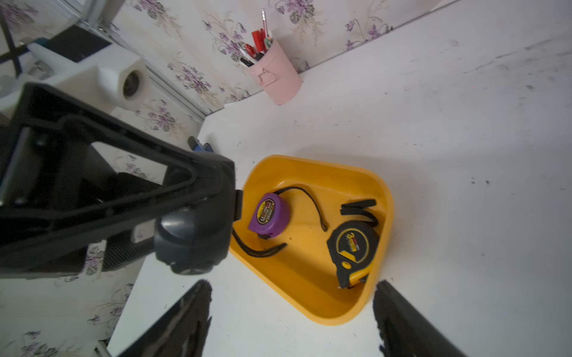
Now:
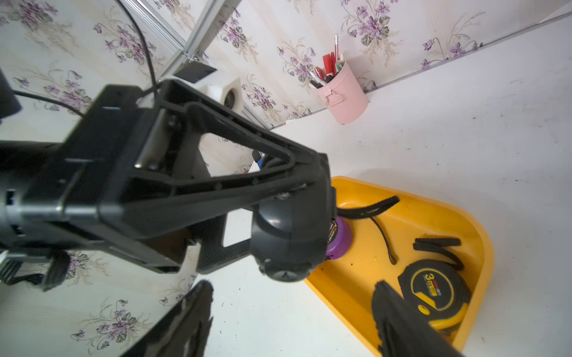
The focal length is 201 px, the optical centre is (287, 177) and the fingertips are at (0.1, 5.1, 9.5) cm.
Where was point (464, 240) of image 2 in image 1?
[378, 200]
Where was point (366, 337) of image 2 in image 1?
[302, 303]
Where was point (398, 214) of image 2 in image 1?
[327, 185]
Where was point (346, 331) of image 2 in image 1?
[288, 301]
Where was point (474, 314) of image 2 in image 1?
[381, 261]
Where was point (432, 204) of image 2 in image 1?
[353, 171]
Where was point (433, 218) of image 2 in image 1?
[355, 184]
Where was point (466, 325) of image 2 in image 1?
[373, 271]
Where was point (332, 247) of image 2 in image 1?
[270, 226]
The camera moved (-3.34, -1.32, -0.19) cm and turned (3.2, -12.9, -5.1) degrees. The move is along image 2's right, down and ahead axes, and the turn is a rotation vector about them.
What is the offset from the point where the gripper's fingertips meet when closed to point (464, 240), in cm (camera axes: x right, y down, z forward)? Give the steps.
Match in image 1: (378, 200)
Lens distortion: small
Corrected for the turn = (378, 200) rotated by (-3.2, 12.9, 5.1) degrees = (438, 227)
Shift in x = 438 - 464 = -26 px
Pixels from centre = 438 - 287 = 151 px
Depth = (focal length × move right - pixels from centre × move ahead) / shift = (201 × (-3.34) - 151 × (-0.19)) / (-26) = (-671.34 - (-28.69)) / (-26) = -642.65 / (-26) = 24.7 cm
Right of the camera ≈ 21.8 cm
Down from the camera ≈ 7.3 cm
From the fingertips = (right, down, depth) - fingertips = (21.8, 7.3, 24.7) - (0.1, 5.1, 9.5) = (21.7, 2.2, 15.2) cm
Would closing now pinch that exact spot? no
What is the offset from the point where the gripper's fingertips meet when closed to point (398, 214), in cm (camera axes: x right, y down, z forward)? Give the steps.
Match in image 1: (327, 185)
Lens distortion: small
Corrected for the turn = (327, 185) rotated by (-3.2, 12.9, 5.1) degrees = (376, 203)
Shift in x = 376 - 398 = -22 px
Pixels from centre = 376 - 287 = 89 px
Depth = (focal length × move right - pixels from centre × move ahead) / shift = (201 × (-3.34) - 89 × (-0.19)) / (-22) = (-671.34 - (-16.91)) / (-22) = -654.43 / (-22) = 29.7 cm
Right of the camera ≈ 16.3 cm
Down from the camera ≈ 5.1 cm
From the fingertips = (right, down, depth) - fingertips = (16.3, 5.1, 29.7) - (0.1, 5.1, 9.5) = (16.2, 0.0, 20.2) cm
Would closing now pinch that exact spot? no
